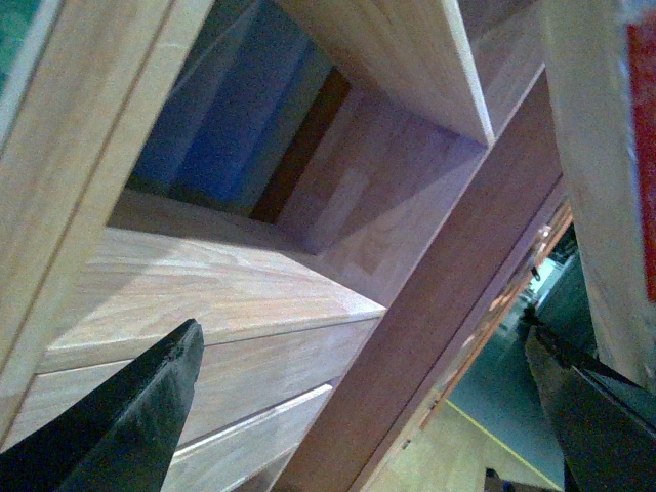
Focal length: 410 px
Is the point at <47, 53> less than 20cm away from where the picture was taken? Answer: yes
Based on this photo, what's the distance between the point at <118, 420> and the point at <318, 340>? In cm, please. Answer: 47.5cm
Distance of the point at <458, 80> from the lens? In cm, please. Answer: 44.2cm
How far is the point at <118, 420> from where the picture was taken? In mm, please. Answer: 67mm
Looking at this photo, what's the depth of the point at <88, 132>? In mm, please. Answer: 160mm
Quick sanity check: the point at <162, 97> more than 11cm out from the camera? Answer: yes
